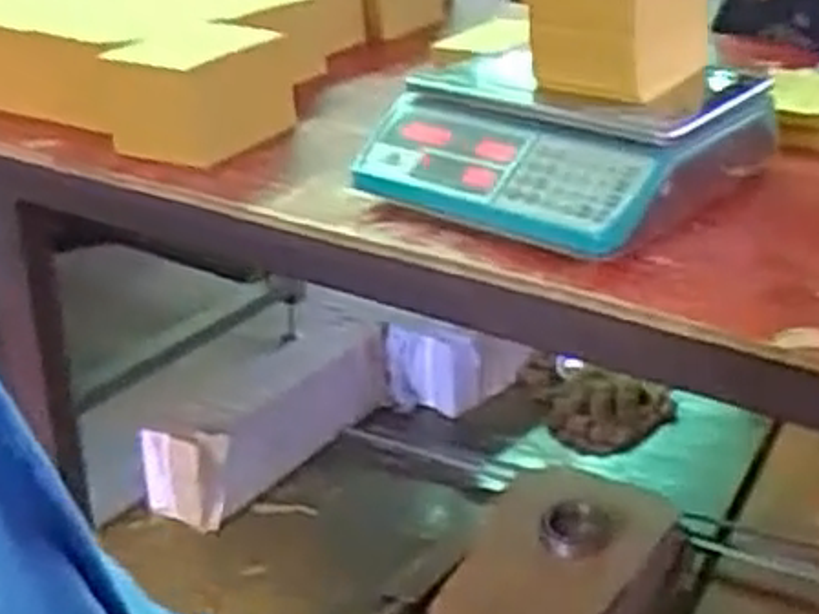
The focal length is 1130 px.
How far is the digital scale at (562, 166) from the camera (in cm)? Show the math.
Opposite edges: (366, 138), (758, 169)
Actual size: about 37.7 cm
Apparent size = sqrt((758 - 366)^2 + (169 - 138)^2) = 393 px
Depth = focal length * actual size / apparent size = 1130 * 37.7 / 393 = 108.4 cm
